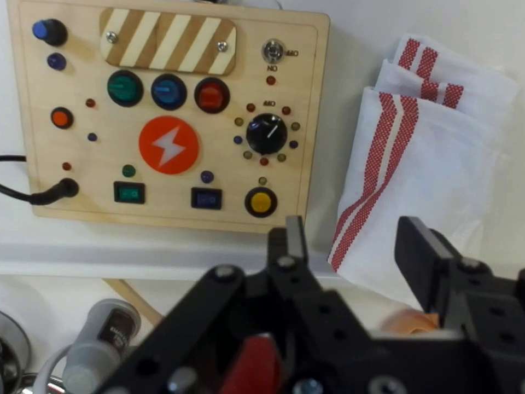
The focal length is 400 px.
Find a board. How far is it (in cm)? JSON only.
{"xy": [224, 133], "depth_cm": 26.4}
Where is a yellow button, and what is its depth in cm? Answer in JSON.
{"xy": [261, 202], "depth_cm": 27.9}
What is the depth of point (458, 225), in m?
0.24
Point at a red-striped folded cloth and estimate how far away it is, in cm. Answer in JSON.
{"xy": [424, 153], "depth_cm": 24.6}
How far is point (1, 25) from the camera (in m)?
0.27
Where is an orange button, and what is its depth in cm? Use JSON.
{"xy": [60, 117], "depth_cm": 25.9}
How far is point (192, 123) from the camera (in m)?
0.26
